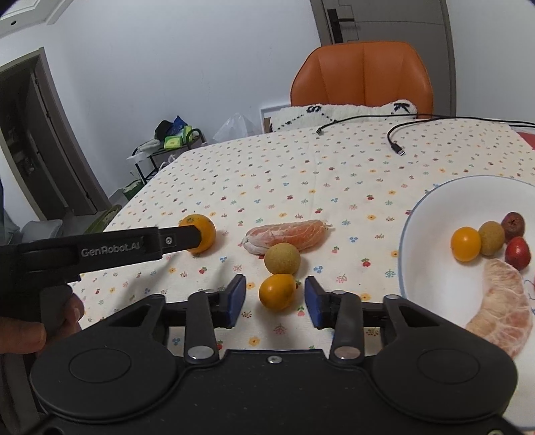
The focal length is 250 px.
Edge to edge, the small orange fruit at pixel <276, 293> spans 0.9 inches.
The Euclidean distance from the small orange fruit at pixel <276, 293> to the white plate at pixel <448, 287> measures 4.7 inches.
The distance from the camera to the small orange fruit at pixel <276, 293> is 6.3 inches.
